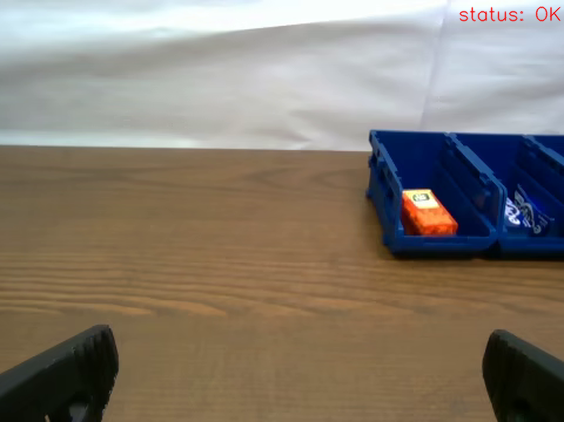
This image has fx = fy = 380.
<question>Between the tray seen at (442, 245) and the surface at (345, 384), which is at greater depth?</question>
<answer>That would be the tray seen at (442, 245).</answer>
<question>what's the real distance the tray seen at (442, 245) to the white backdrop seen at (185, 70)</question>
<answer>approx 418 millimetres</answer>
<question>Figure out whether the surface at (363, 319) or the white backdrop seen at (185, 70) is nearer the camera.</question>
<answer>The surface at (363, 319), by the look of it.</answer>
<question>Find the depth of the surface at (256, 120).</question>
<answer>Roughly 578 millimetres from the viewpoint.</answer>
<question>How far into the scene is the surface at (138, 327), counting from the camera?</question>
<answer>305 millimetres.</answer>
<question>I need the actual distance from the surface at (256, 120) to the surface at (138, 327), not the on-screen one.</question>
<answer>Around 366 millimetres.</answer>
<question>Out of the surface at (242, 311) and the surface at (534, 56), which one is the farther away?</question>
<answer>I'd go with the surface at (534, 56).</answer>
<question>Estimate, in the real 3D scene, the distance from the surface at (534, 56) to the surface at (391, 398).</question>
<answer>Roughly 514 millimetres.</answer>
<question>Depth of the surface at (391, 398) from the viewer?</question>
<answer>256 millimetres, roughly.</answer>
